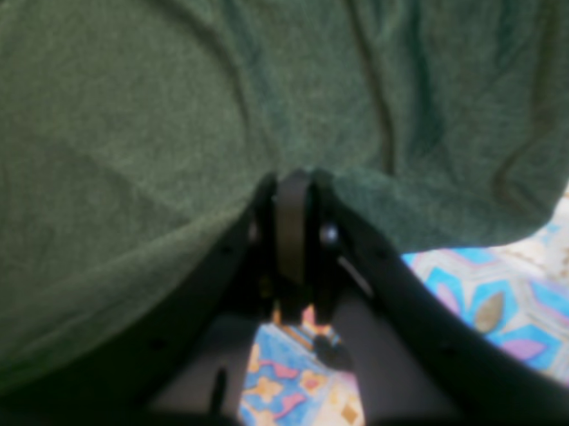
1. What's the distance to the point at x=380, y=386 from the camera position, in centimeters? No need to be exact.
7 cm
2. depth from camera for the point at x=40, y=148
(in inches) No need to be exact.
11 in
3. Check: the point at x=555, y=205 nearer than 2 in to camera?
nope
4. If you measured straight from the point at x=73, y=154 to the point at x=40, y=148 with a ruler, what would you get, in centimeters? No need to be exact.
4 cm
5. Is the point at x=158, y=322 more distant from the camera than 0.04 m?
yep
